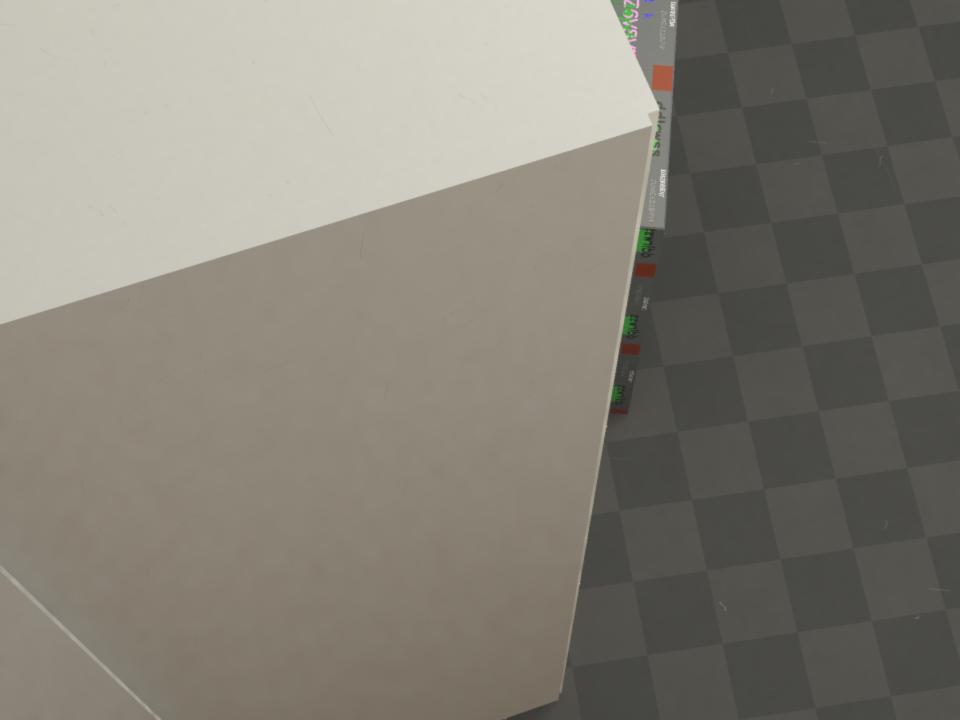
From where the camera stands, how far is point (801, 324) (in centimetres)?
115.7

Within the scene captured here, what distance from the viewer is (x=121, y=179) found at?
0.392 m

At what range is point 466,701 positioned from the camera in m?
0.955

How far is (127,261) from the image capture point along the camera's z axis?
15.05 inches

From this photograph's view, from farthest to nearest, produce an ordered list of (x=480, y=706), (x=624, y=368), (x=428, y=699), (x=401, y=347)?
(x=624, y=368) → (x=480, y=706) → (x=428, y=699) → (x=401, y=347)

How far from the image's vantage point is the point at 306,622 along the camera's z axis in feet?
2.258

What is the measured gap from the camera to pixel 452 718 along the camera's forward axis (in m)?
0.987

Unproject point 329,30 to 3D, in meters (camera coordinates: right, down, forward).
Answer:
(-0.039, -0.085, 0.409)

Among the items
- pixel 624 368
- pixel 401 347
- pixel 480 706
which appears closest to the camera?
pixel 401 347

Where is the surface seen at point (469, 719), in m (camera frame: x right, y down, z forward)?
(-0.007, 0.228, 1.009)

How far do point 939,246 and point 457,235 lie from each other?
84.4cm

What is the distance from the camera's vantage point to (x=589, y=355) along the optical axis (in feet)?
1.705

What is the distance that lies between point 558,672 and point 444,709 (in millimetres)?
73

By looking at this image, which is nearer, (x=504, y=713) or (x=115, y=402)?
(x=115, y=402)

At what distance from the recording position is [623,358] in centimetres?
104.1

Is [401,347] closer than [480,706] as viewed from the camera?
Yes

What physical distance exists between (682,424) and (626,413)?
40mm

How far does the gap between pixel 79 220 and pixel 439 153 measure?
89 millimetres

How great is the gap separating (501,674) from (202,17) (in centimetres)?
58.2

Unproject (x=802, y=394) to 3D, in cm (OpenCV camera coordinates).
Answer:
(23.0, 2.5, 113.5)

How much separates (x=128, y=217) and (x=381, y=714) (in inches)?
22.52

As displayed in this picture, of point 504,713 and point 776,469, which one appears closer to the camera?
point 504,713

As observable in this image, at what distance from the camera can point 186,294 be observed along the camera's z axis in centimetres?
39.3
